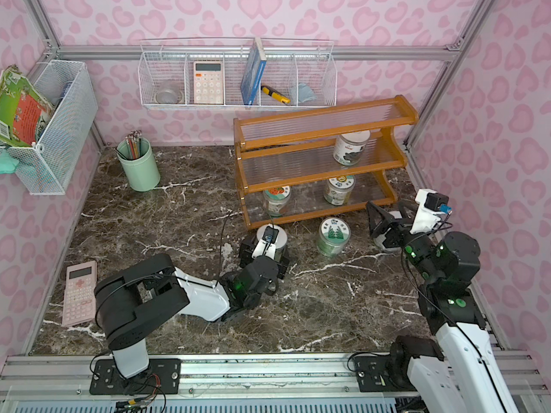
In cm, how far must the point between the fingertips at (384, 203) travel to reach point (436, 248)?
17.4
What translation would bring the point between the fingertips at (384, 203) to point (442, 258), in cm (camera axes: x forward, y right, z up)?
-18.1, 2.1, -8.0
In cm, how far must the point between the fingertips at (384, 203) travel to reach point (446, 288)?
22.0
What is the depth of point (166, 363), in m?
0.763
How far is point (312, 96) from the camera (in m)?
1.015
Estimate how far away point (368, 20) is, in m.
0.924
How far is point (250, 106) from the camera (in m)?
0.968
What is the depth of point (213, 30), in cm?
94.6
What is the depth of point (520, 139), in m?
0.797
